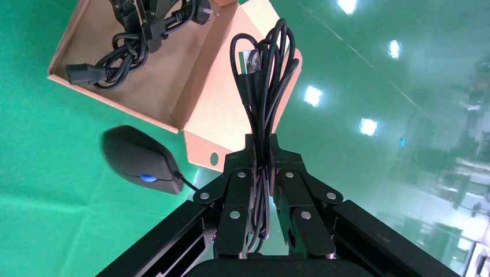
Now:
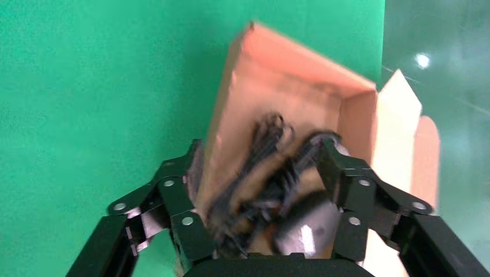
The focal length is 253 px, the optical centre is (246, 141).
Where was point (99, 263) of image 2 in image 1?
on the gripper
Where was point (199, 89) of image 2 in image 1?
out of view
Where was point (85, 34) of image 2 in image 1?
out of view
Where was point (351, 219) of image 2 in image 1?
on the gripper
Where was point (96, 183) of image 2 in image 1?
out of view
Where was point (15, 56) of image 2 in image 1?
out of view
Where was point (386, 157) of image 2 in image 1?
hidden
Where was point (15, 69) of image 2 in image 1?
out of view
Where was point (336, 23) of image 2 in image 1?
out of view
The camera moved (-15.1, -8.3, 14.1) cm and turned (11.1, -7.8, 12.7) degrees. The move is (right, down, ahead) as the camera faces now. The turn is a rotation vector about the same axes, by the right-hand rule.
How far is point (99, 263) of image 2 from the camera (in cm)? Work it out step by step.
Same point in image 1: it moves with the camera, so can't triangulate
Estimated depth ≈ 7.3 cm
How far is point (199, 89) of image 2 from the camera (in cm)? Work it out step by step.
Same point in image 1: out of view, so can't triangulate
Estimated depth ≈ 25.9 cm
